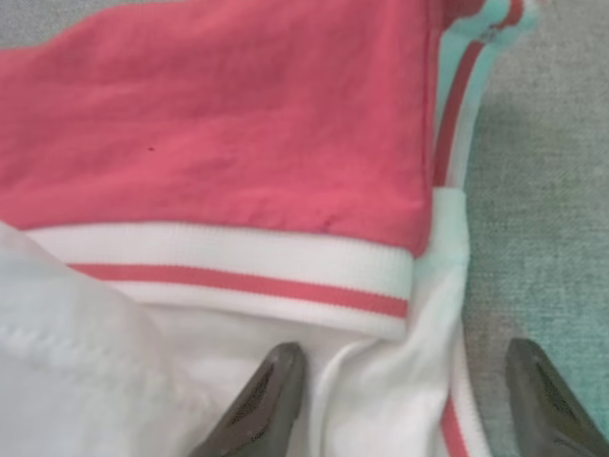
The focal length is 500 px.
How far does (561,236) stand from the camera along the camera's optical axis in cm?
10.1

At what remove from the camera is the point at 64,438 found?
0.091 meters

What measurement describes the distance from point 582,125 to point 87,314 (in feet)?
0.371

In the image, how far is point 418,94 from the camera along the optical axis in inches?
3.83

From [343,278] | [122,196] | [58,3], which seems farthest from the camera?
[58,3]

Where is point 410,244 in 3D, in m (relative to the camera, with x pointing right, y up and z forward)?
(0.020, -0.003, 0.097)

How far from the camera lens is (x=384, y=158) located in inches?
3.95

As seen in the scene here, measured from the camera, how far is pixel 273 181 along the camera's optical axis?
10.8cm

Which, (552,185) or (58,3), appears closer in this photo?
(552,185)

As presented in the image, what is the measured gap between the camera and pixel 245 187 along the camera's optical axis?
11.0cm

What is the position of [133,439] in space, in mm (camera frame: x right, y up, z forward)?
(-30, -37, 89)

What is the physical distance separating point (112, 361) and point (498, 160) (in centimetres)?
9.1

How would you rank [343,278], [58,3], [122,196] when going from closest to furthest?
1. [343,278]
2. [122,196]
3. [58,3]

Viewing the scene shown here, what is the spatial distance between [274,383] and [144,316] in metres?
0.031

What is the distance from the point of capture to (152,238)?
111 millimetres

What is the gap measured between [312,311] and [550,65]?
0.087 meters

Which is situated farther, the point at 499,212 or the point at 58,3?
the point at 58,3

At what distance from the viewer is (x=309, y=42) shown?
0.350 feet

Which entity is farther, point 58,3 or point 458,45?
point 58,3

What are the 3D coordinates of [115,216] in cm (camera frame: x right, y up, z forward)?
(-3.9, 0.2, 11.6)

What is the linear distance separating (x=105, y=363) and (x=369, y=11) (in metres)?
0.081

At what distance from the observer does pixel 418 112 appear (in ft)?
0.319

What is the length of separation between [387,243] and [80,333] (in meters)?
0.059
